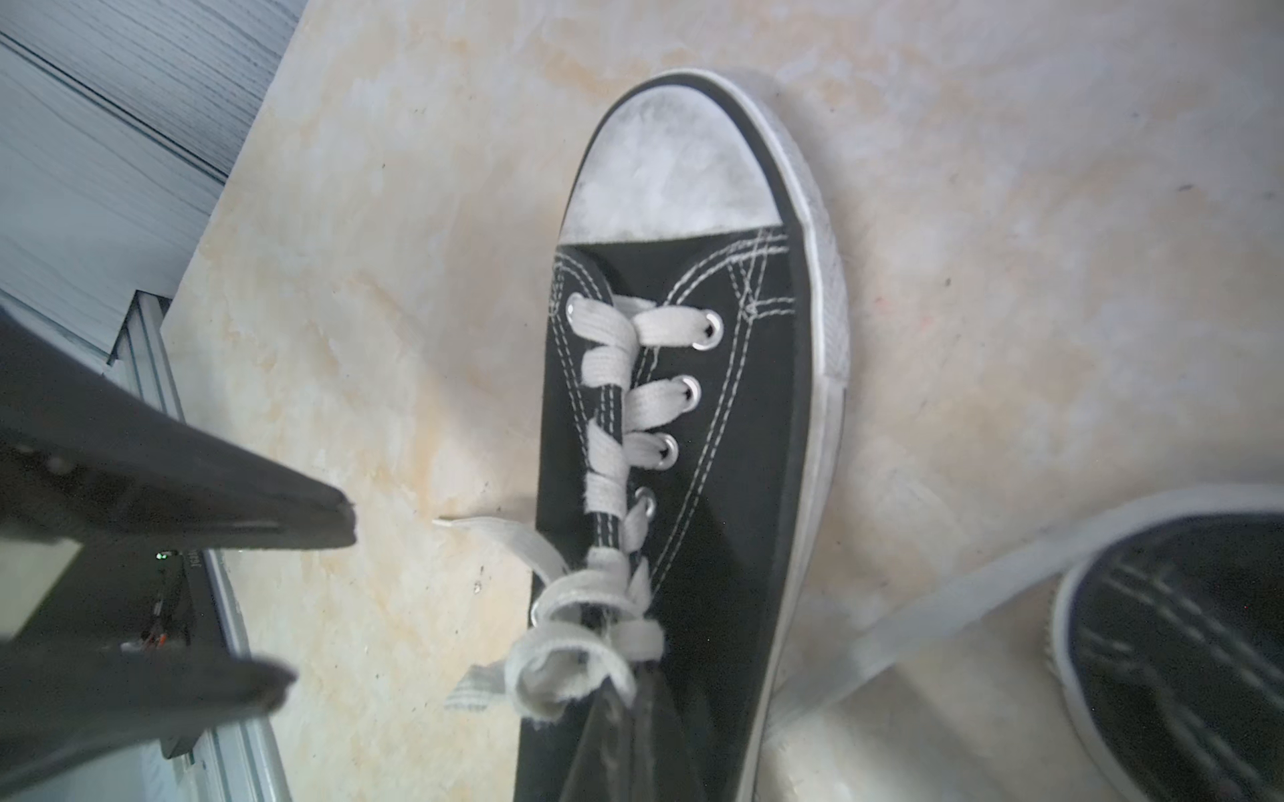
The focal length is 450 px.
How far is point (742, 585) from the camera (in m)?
0.100
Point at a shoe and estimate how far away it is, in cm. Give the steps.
Pixel: (697, 302)
Edge pixels: (542, 417), (827, 489)
Apparent size = √((827 − 542)² + (489 − 417)²) = 294 px
Physical size ≈ 7.5 cm
Distance from the camera = focal length × physical size / apparent size = 450 × 7.5 / 294 = 11.5 cm
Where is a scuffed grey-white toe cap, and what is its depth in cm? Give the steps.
Pixel: (671, 179)
Edge pixels: (651, 87), (671, 238)
Apparent size = √((671 − 651)² + (238 − 87)²) = 152 px
Physical size ≈ 4.0 cm
Distance from the camera = focal length × physical size / apparent size = 450 × 4.0 / 152 = 11.8 cm
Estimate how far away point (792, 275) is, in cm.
10.0
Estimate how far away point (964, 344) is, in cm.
11.4
